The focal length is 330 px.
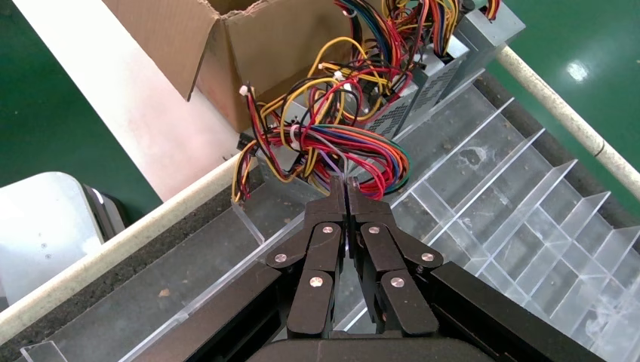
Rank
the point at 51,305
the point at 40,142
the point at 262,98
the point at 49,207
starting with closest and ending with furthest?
the point at 51,305
the point at 262,98
the point at 49,207
the point at 40,142

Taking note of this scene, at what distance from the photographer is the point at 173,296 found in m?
0.456

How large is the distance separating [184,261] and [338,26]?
0.426m

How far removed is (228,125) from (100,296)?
36.2 centimetres

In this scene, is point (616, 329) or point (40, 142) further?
point (40, 142)

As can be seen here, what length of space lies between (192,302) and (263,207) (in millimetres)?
168

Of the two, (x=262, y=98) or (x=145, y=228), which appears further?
(x=262, y=98)

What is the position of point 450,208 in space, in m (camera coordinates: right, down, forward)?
(0.198, 0.037, 0.509)

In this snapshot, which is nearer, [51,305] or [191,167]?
[51,305]

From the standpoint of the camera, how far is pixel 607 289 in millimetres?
551

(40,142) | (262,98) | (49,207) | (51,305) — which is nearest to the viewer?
(51,305)

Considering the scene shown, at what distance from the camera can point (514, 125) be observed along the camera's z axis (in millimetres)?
648

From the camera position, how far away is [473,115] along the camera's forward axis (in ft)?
2.095

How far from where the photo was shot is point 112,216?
46.23 inches

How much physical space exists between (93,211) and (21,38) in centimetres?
105.4

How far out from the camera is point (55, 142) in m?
1.358

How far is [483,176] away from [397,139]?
0.173 meters

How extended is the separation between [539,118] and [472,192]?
0.787 feet

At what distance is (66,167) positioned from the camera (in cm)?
133.7

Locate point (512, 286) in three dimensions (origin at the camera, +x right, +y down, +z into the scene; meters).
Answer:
(0.307, 0.166, 0.528)

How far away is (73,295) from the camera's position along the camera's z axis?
1.290 ft

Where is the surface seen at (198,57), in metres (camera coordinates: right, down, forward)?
(-0.157, -0.161, 0.415)

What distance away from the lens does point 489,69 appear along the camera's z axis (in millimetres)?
671
